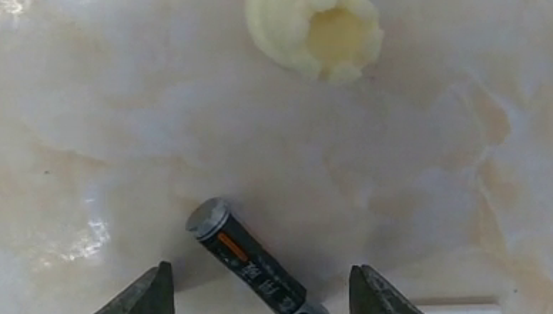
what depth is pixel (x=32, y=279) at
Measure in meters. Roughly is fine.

Pixel (x=32, y=279) sits about 0.15 m away.

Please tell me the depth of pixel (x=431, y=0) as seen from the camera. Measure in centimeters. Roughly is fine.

13 cm.

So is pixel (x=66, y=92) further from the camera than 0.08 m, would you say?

yep

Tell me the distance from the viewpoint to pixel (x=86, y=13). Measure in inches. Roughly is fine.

Roughly 5 in from the viewpoint.

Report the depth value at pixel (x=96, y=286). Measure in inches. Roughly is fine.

The camera is 6 in from pixel (x=96, y=286).

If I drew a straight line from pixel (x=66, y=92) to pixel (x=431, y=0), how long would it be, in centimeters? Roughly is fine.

It comes to 8 cm.

